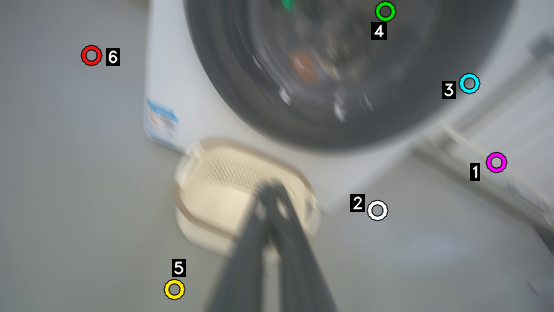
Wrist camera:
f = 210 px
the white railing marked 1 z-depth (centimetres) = 114.1
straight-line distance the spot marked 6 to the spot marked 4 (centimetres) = 81.3
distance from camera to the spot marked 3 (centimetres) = 31.3
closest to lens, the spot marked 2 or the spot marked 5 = spot marked 5
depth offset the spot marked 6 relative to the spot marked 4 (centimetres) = 30.4
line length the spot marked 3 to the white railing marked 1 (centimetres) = 126.7
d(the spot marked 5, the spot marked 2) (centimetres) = 69.4
